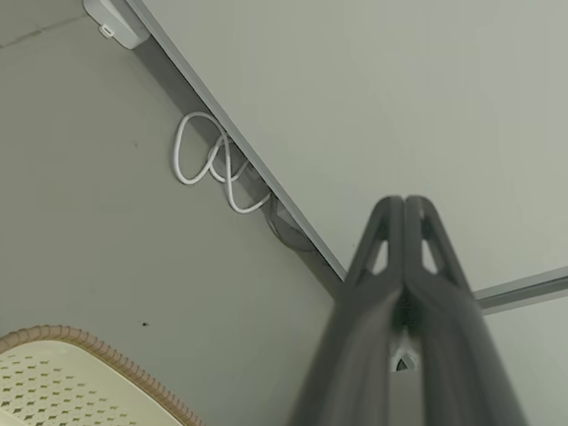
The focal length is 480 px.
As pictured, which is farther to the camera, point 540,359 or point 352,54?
point 540,359

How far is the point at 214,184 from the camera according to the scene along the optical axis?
33.84 inches

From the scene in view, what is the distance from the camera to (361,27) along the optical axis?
25.48 inches

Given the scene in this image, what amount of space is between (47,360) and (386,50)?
51.7 centimetres

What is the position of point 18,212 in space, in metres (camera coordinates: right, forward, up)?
(-0.277, 0.601, 0.003)

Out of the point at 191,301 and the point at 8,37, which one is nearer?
the point at 8,37

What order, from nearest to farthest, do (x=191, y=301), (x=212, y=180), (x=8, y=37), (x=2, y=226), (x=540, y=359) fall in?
(x=2, y=226), (x=8, y=37), (x=191, y=301), (x=212, y=180), (x=540, y=359)

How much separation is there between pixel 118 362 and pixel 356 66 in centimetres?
47.1

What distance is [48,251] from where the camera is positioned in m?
0.61

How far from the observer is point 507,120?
25.97 inches

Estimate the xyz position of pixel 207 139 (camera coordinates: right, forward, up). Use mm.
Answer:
(-126, 875, 128)

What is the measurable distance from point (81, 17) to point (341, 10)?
14.55 inches

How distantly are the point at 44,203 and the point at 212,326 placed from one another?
0.28m

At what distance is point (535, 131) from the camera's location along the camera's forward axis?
65.5 cm

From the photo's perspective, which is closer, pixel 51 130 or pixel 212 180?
pixel 51 130

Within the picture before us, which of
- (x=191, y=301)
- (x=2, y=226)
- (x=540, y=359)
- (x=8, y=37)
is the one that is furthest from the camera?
(x=540, y=359)

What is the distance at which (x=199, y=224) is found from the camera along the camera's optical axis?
2.634 ft

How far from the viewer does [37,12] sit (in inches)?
27.31

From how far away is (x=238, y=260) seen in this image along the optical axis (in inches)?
33.45

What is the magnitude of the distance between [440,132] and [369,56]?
159mm

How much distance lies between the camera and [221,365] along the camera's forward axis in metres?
0.75

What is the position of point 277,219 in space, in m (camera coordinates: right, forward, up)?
(-0.010, 0.958, -0.012)

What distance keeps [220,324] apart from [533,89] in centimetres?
57.6
